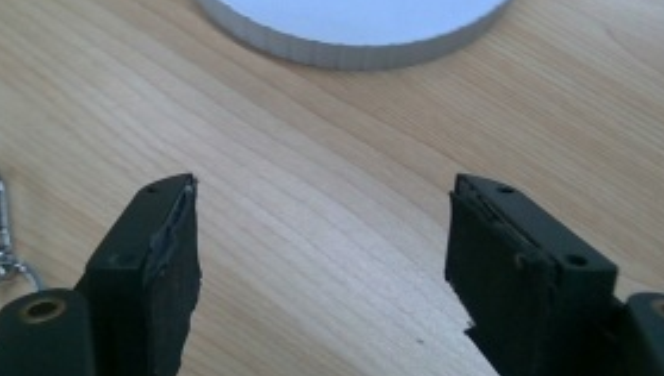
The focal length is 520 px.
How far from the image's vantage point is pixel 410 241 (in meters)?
0.19

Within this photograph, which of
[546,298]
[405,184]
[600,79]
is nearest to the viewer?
[546,298]

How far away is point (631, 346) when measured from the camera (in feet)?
0.22

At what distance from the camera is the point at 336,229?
0.622ft

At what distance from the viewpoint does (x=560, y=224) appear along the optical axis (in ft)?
0.27

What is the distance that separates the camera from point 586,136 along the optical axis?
21.5cm

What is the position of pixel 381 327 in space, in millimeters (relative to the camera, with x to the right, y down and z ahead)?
(16, 47, 177)

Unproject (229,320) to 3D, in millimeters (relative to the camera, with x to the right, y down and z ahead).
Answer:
(-35, 45, 173)

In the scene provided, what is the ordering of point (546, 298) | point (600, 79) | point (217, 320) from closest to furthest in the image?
point (546, 298), point (217, 320), point (600, 79)

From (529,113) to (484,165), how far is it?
0.03m

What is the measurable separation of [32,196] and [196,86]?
0.08m

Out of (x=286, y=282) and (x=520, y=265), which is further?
(x=286, y=282)

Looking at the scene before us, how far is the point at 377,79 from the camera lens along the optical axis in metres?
0.22

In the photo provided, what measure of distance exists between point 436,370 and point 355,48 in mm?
123

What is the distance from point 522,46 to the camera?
0.23 metres

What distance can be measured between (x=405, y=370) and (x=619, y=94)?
0.479ft

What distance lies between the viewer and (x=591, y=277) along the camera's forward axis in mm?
72

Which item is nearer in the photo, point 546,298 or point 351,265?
point 546,298

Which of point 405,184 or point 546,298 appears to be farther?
point 405,184

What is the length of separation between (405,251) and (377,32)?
88 millimetres

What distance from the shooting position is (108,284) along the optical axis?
0.07 metres

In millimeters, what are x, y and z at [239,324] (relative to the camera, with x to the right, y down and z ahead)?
(-32, 46, 173)

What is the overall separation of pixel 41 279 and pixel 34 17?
0.12m
